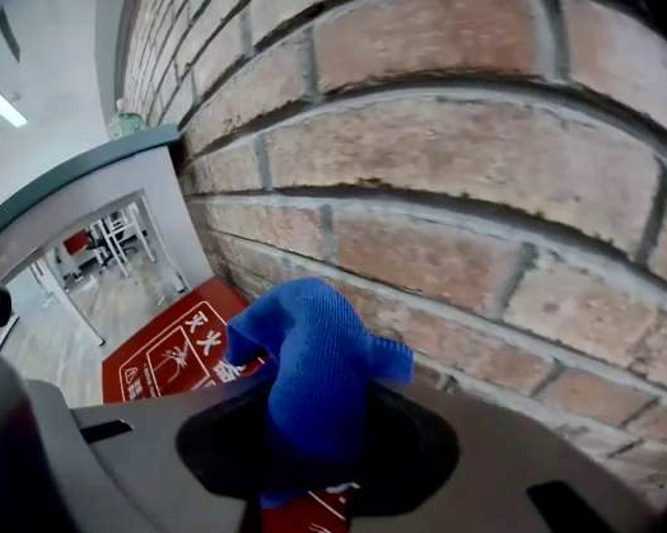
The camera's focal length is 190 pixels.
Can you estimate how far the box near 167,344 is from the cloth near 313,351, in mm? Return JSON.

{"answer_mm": 176}

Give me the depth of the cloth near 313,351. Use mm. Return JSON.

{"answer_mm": 71}

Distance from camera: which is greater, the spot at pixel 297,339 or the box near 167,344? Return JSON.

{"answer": "box near 167,344"}

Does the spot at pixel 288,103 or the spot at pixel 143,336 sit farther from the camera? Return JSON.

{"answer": "spot at pixel 143,336"}

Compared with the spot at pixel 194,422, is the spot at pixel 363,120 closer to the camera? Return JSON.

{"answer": false}

